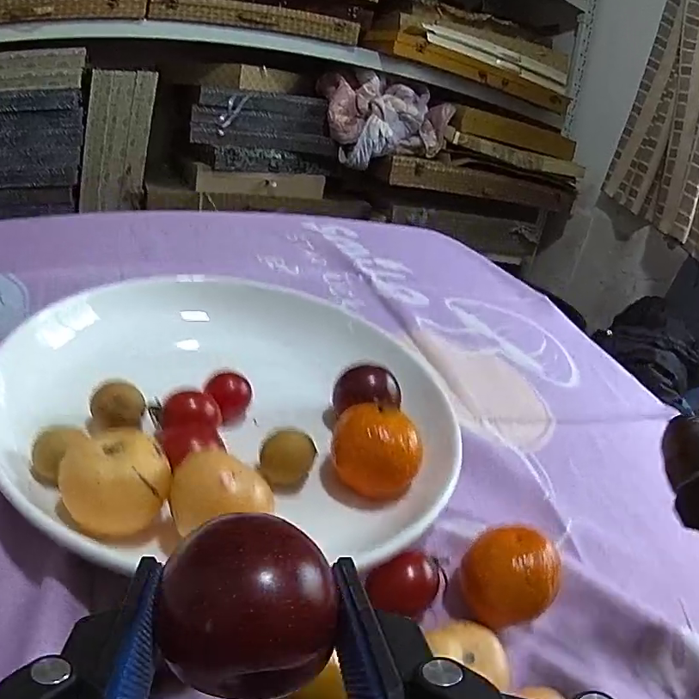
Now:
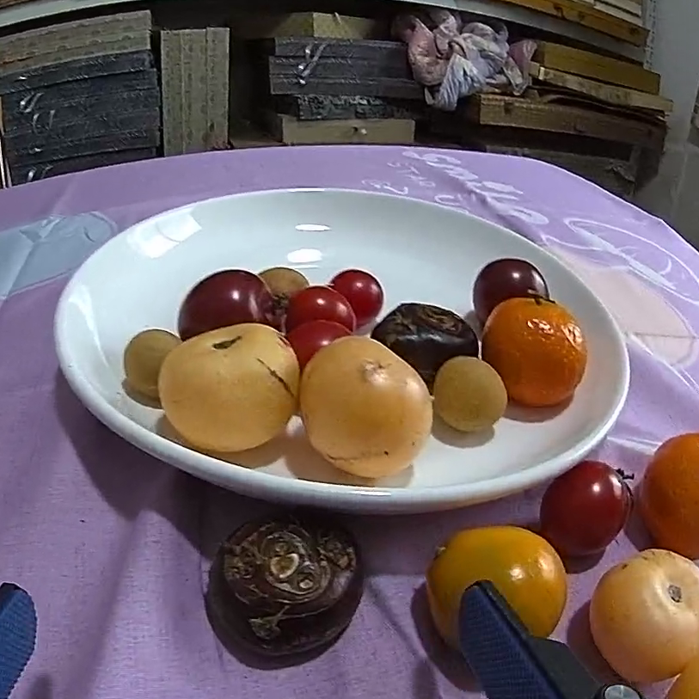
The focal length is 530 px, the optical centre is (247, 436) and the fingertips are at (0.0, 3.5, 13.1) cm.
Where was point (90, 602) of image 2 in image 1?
[5, 651]
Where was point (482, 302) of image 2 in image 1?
[339, 402]
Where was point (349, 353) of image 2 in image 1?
[209, 464]
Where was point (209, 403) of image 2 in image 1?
[96, 497]
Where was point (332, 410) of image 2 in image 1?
[193, 509]
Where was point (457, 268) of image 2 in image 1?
[324, 363]
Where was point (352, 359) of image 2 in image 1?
[211, 469]
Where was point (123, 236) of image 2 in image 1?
[31, 326]
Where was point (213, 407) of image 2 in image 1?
[99, 501]
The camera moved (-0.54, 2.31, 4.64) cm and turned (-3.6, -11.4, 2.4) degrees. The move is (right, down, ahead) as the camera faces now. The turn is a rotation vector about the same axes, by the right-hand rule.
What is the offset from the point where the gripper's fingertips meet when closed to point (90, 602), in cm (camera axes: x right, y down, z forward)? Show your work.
Same point in image 1: (5, 651)
Lens distortion: too large to triangulate
Estimated depth: about 15.4 cm
Right of the camera: about -4.9 cm
Down from the camera: about 5.2 cm
From the fingertips = (right, down, depth) - fingertips = (-4.9, 5.2, 15.4) - (0.0, 3.5, 13.1) = (-4.9, 1.7, 2.3) cm
Would closing now pinch that exact spot? no
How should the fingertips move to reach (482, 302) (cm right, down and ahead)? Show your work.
Same point in image 1: (339, 402)
Lens distortion: too large to triangulate
Estimated depth: about 22.7 cm
Right of the camera: about 11.1 cm
Down from the camera: about -6.3 cm
From the fingertips = (right, down, depth) - fingertips = (11.1, -6.3, 22.7) - (0.0, 3.5, 13.1) = (11.1, -9.8, 9.6) cm
Would closing now pinch that exact spot? no
